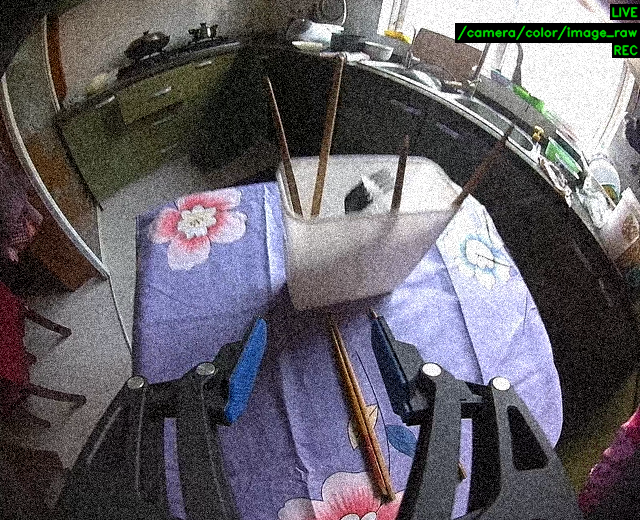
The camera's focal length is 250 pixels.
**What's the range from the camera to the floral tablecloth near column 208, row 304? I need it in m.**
0.269m

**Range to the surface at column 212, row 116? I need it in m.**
1.361m

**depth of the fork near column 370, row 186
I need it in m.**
0.166m

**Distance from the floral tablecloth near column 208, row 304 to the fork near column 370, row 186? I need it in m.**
0.222m

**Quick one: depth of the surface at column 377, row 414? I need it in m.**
0.220m

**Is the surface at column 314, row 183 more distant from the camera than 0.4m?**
no

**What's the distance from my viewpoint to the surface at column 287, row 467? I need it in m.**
0.181m

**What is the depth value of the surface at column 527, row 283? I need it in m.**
0.663m

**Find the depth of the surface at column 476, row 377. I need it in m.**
0.243m

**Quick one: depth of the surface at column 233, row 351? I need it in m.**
0.087m

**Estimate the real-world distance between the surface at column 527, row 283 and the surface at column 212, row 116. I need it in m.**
1.977m

